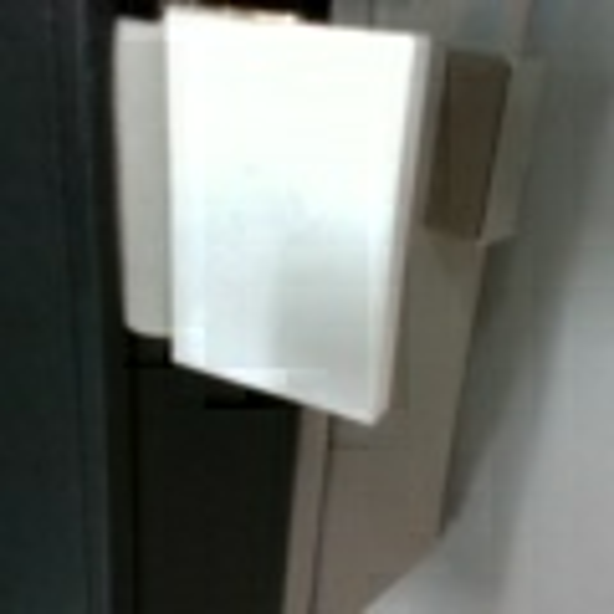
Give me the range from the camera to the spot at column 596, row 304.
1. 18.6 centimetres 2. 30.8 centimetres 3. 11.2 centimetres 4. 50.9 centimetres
1
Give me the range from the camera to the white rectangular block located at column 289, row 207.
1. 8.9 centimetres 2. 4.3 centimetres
1
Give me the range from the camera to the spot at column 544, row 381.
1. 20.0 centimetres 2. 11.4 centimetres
1
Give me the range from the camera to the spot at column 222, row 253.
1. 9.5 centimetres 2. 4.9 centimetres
1
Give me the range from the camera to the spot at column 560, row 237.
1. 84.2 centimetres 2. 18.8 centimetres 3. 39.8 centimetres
2
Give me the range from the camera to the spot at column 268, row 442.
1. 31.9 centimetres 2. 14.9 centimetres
2
